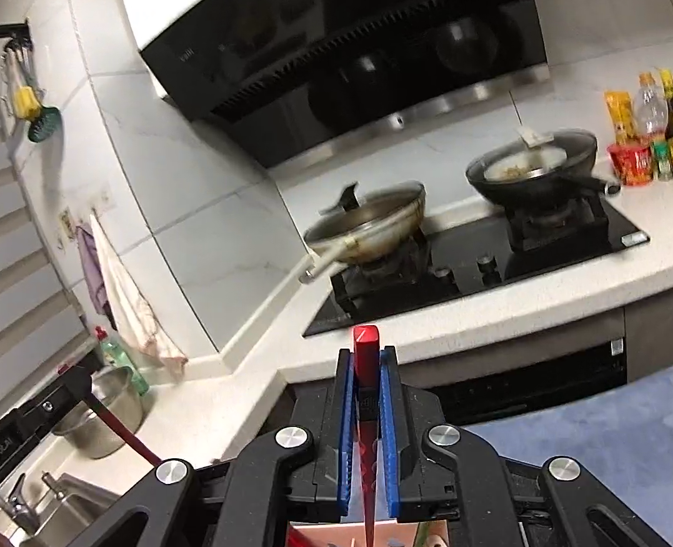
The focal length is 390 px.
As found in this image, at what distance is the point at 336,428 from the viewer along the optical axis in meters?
0.085

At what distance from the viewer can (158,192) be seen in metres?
0.798

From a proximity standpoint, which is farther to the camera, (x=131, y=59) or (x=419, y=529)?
(x=131, y=59)

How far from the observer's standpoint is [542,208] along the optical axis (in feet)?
2.494

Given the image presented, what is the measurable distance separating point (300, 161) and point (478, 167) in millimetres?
541

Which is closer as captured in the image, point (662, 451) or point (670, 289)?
point (662, 451)

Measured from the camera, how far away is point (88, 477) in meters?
0.645

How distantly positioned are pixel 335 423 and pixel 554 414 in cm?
46.8

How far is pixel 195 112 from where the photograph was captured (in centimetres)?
88.6

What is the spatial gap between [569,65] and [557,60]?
3.9cm

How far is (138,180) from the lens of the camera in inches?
29.48

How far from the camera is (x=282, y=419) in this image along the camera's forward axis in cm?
76.4

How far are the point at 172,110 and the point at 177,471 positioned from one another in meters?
1.018

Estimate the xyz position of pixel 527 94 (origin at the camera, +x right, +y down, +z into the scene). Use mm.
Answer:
(531, -508, 911)

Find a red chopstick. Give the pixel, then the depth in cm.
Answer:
(367,409), 11.6 cm

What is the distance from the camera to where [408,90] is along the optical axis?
0.924 m

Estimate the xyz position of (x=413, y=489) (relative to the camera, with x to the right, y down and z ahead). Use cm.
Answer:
(1.4, 4.2, 6.6)

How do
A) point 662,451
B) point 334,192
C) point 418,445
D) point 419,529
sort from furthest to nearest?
point 334,192
point 662,451
point 419,529
point 418,445

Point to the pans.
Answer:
(541, 165)
